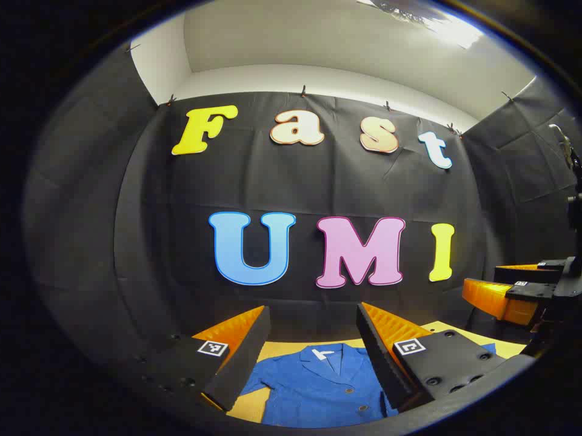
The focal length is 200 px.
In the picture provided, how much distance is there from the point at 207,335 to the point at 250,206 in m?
0.65

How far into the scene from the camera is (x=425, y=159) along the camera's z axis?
0.76 metres

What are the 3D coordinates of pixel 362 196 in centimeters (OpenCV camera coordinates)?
(28.2, -9.9, 72.9)

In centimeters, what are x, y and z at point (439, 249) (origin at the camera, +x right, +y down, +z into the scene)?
(67.9, 16.2, 68.7)

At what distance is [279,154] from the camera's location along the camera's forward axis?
29.52 inches

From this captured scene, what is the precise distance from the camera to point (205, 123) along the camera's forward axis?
30.40 inches

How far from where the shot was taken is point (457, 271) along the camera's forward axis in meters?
0.67

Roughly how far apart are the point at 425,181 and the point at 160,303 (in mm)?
1359

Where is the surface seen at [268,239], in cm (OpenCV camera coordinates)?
(-8.3, 8.8, 69.6)

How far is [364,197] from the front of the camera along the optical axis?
0.73 meters

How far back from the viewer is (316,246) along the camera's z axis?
2.288ft

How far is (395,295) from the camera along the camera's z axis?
0.67 meters

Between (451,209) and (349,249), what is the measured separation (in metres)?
0.61

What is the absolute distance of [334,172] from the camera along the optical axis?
74.3 cm

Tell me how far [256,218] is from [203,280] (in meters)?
0.36

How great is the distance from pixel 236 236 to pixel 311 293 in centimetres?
37.2

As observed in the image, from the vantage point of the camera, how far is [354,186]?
73.5cm

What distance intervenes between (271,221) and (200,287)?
16.64 inches
